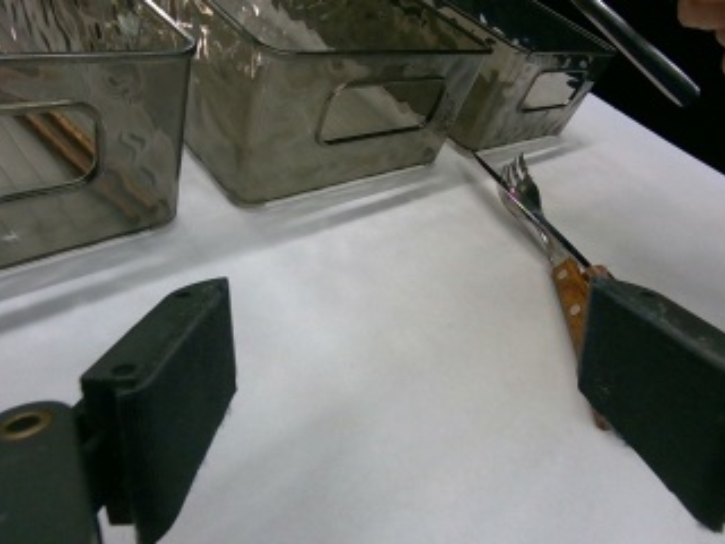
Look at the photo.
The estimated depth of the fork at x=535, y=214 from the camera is 289 mm.
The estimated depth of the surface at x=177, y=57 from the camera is 159 mm.
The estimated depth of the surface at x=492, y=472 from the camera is 174 mm.
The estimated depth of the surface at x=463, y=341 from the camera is 216 mm.
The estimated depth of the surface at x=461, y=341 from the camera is 216 mm.
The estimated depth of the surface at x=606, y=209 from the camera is 356 mm.
